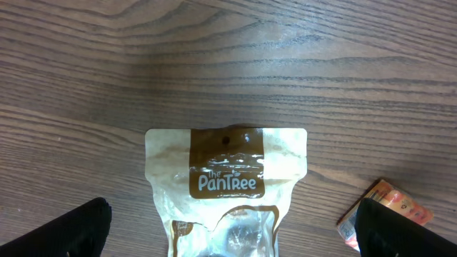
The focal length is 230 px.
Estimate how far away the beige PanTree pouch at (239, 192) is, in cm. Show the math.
Physical size ~ 13.8 cm
Edge pixels: (153, 192), (291, 192)
Size in pixels = 291 - 153 = 138 px
Depth = focal length * physical size / size in pixels = 230 * 13.8 / 138 = 23.0 cm
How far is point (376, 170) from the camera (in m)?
0.24
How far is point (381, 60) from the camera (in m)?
0.21
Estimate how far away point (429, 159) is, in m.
0.24
